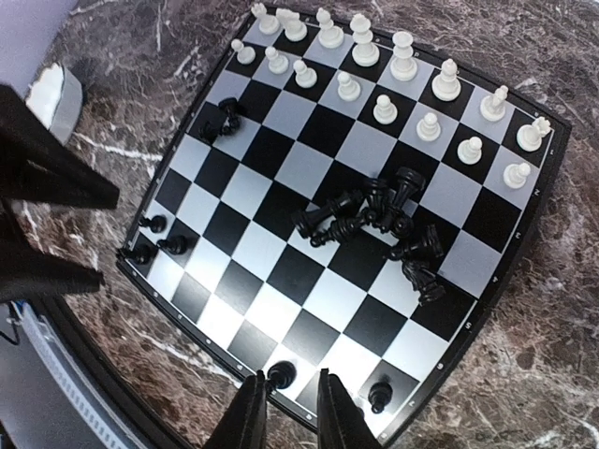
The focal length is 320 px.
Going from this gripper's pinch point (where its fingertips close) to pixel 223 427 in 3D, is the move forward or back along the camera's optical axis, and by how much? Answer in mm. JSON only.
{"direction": "back", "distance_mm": 30}

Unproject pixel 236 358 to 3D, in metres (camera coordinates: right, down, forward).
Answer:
(-0.040, 0.099, 0.223)

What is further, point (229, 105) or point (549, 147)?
point (229, 105)

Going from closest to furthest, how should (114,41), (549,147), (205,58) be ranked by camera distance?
(549,147), (205,58), (114,41)

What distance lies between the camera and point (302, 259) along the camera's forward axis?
8.37 inches

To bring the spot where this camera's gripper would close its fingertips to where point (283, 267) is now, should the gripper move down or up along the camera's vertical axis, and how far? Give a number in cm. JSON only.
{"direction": "up", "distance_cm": 2.3}

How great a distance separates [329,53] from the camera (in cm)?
21.8

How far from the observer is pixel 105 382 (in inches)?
11.53

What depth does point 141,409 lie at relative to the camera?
273mm

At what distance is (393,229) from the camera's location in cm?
18.2

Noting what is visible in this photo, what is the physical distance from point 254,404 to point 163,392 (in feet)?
0.816

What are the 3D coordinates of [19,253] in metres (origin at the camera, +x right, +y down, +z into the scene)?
(-0.096, 0.010, 0.085)

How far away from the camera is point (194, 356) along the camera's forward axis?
0.255 metres

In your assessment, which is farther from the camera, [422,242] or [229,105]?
[229,105]

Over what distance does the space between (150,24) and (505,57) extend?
38.5 centimetres

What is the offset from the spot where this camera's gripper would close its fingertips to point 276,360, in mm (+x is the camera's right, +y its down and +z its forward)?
(-10, 43, 119)

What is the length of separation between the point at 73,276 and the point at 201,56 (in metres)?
0.259

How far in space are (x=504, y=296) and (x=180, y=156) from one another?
10.65 inches

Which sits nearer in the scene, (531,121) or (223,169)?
(531,121)

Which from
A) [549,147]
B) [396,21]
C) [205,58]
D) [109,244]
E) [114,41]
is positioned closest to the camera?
[549,147]

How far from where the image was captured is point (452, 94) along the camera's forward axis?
18.0 cm

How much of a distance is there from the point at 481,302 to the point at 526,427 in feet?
0.387

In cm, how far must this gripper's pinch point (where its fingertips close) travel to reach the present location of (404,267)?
11.8

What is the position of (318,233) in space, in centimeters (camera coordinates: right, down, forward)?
(1.8, 0.5, 20.5)

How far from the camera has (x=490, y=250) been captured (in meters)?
0.173

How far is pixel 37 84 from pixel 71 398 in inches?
17.60

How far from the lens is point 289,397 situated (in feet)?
0.679
